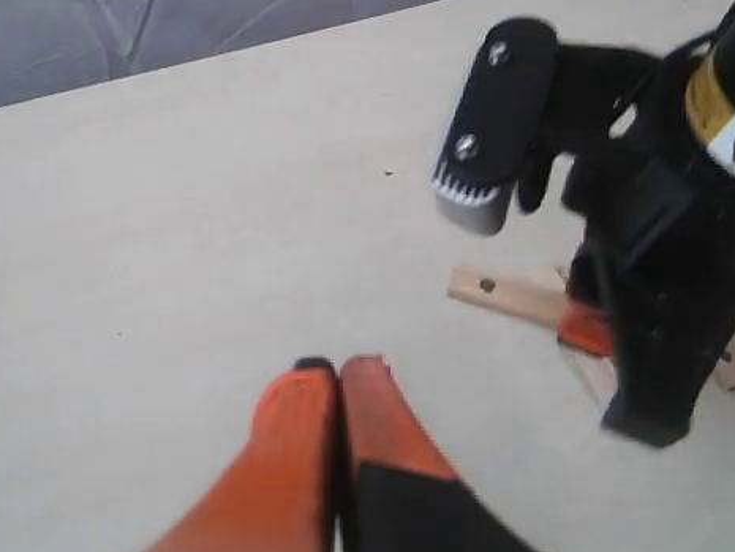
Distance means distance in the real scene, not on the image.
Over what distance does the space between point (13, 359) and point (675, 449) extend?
1.267ft

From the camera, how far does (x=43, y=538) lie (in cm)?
41.2

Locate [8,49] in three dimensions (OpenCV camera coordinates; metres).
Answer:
(-0.352, -0.221, 0.738)

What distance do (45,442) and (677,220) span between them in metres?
0.364

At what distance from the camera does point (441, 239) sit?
0.534 m

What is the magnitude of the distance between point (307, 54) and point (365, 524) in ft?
2.050

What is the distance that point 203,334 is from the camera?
19.19 inches

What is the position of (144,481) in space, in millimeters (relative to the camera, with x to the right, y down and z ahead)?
(-121, 111, 431)

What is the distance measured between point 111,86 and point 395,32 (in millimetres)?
253

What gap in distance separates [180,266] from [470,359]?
0.654 ft

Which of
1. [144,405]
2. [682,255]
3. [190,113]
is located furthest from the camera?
[190,113]

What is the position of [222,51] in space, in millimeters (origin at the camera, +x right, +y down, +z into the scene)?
(-156, -241, 815)

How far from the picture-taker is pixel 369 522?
7.8 centimetres

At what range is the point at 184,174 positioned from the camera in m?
0.572

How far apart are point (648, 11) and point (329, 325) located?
44.0cm

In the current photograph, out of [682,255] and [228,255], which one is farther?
[228,255]

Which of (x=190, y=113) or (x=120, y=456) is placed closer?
(x=120, y=456)

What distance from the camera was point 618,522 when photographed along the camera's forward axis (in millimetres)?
420

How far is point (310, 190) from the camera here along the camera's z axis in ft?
1.847

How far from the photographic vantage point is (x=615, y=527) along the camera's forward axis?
1.374 ft

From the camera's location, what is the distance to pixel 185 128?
60.4 centimetres

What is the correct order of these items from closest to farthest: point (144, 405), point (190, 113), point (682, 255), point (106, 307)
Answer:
point (682, 255) < point (144, 405) < point (106, 307) < point (190, 113)

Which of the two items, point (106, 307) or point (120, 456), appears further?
point (106, 307)
